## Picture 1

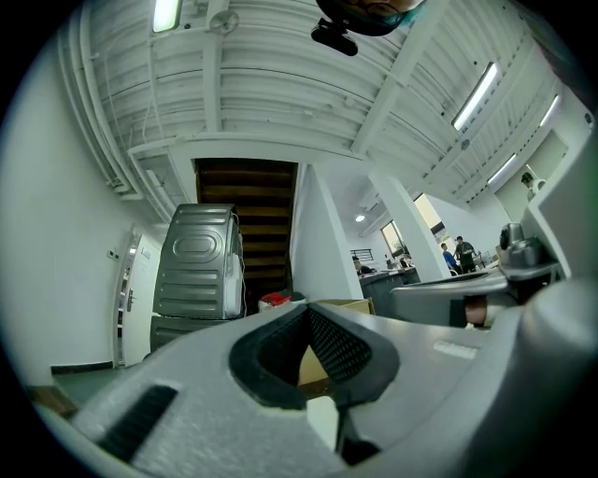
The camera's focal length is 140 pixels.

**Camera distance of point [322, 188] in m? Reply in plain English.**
It's about 1.35 metres away.

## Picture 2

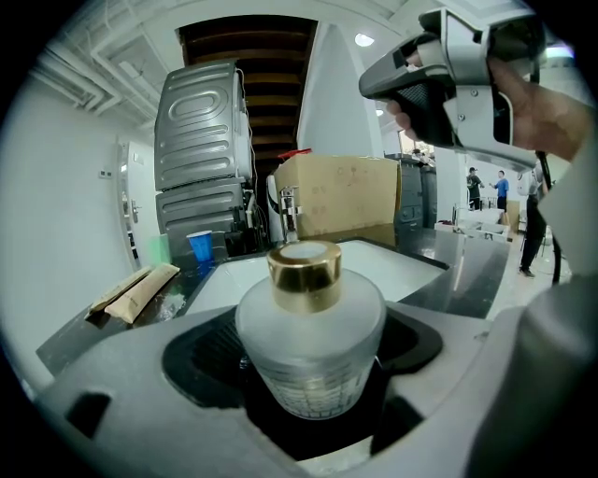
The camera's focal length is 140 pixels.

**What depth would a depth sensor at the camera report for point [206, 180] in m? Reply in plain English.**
Somewhere near 0.60 metres.

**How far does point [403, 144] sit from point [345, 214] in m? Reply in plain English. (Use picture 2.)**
They're about 7.40 metres apart.

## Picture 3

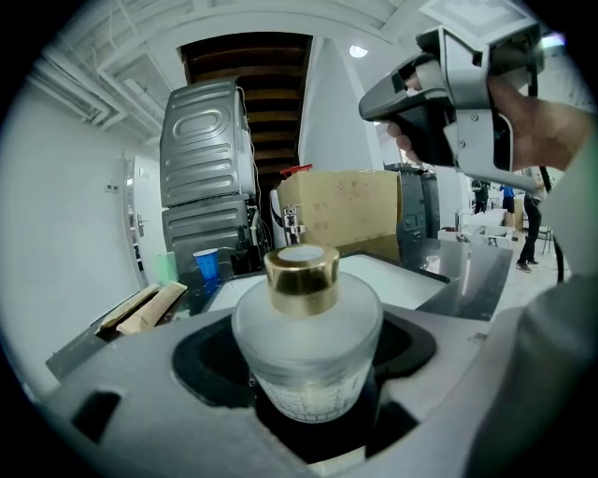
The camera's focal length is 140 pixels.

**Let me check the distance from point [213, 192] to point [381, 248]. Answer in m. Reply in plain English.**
They're about 0.81 metres apart.

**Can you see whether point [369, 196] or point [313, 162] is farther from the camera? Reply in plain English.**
Point [313, 162] is more distant.

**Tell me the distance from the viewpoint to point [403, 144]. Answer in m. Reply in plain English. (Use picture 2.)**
Its depth is about 4.90 metres.

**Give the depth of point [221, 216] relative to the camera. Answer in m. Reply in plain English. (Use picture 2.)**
0.65 metres from the camera.

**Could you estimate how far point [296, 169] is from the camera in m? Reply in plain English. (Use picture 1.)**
I'd estimate 1.67 metres.

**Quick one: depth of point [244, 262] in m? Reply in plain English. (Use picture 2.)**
It's about 0.35 metres away.

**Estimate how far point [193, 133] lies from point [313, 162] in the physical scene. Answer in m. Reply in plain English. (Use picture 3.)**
About 1.44 metres.

